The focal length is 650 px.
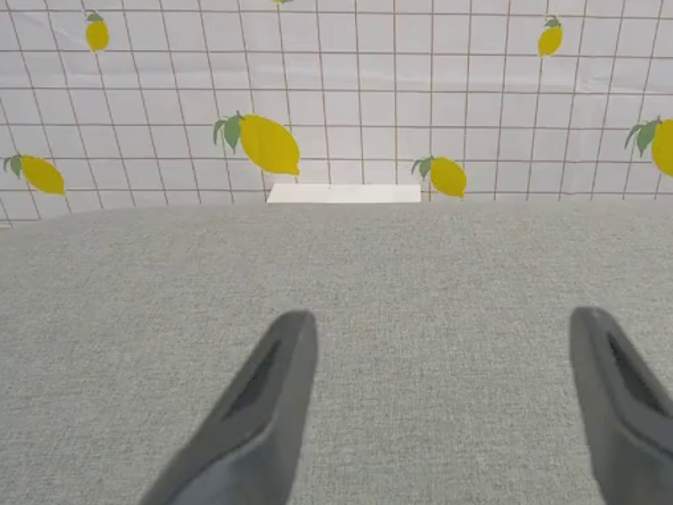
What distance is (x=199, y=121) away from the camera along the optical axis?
2.900 feet

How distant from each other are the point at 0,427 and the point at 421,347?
6.96 inches

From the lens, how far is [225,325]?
317mm

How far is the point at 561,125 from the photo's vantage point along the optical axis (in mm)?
833

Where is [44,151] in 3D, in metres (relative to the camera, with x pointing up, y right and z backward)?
(0.133, -0.387, -0.927)

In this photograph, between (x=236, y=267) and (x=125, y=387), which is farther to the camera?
(x=236, y=267)

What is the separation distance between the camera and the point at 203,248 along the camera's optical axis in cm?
38.7

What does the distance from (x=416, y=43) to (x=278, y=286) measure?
0.55 meters

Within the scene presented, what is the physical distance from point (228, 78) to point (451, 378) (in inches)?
26.12

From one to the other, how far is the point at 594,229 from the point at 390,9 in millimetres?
508

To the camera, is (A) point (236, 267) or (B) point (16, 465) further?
(A) point (236, 267)

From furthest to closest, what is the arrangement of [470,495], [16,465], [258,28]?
[258,28]
[16,465]
[470,495]

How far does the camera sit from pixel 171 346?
0.31 meters

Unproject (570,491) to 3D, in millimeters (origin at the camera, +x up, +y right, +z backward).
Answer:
(-83, 81, -218)

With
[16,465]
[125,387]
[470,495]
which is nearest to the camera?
[470,495]

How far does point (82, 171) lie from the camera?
0.94m

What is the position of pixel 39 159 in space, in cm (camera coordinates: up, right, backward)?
(12.4, -39.7, -93.4)

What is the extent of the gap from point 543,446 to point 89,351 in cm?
20.8

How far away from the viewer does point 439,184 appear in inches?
35.16

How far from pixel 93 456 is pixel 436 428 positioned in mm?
131

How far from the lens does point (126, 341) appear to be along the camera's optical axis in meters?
0.32

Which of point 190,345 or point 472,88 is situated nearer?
point 190,345

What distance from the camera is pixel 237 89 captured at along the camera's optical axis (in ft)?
2.81
